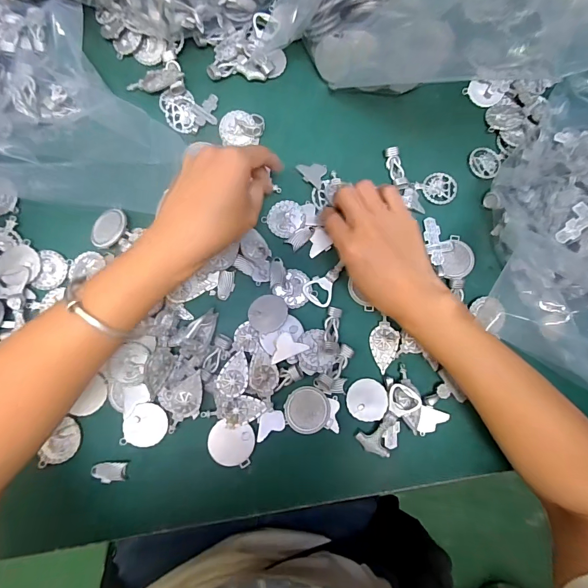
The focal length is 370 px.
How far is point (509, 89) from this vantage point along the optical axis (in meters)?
0.379

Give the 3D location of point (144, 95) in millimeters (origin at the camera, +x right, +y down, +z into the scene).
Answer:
(-152, -203, 379)

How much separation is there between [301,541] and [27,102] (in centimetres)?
52.7

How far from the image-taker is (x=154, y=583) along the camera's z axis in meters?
0.384

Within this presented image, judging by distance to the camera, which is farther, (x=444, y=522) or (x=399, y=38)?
(x=444, y=522)

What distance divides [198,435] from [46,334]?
0.162 meters

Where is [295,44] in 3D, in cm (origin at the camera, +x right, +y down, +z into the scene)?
(0.2, -26.5, 38.7)

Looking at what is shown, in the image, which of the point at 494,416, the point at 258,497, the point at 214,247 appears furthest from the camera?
the point at 258,497

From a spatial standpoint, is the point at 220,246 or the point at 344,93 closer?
the point at 220,246

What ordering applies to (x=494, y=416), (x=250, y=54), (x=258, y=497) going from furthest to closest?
1. (x=250, y=54)
2. (x=258, y=497)
3. (x=494, y=416)

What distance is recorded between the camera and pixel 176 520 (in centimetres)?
32.9

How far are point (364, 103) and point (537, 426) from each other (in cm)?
34.2

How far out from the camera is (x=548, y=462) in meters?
0.267

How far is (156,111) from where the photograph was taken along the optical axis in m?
0.375

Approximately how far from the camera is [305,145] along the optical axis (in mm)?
380

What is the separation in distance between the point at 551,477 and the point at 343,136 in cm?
35.1

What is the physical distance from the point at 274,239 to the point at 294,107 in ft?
0.482

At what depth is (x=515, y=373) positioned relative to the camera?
28.4cm

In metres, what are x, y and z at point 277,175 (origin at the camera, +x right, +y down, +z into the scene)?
(-0.016, -0.120, 0.371)

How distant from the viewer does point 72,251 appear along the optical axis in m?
0.361

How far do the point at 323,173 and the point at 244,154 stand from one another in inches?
5.09

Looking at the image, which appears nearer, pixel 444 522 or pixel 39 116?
pixel 39 116

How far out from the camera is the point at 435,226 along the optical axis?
36.4 cm
